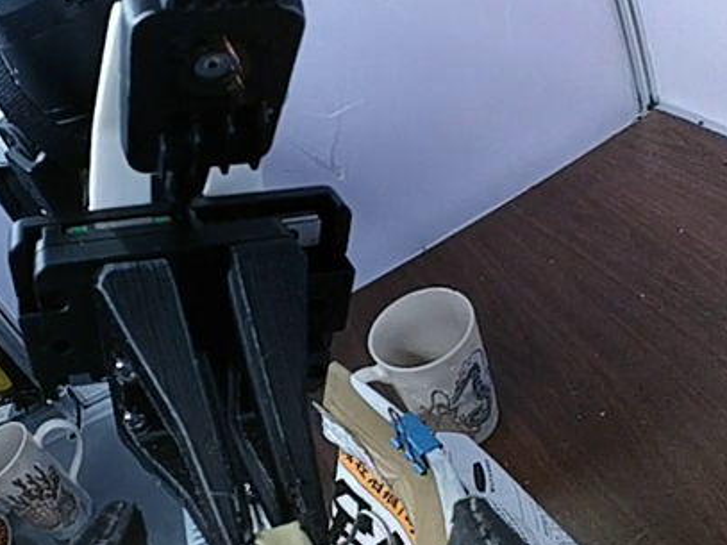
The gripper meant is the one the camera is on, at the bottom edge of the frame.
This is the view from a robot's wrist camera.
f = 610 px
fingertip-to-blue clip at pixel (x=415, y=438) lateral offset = Right by 2 in.
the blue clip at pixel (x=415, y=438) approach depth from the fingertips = 5 in.
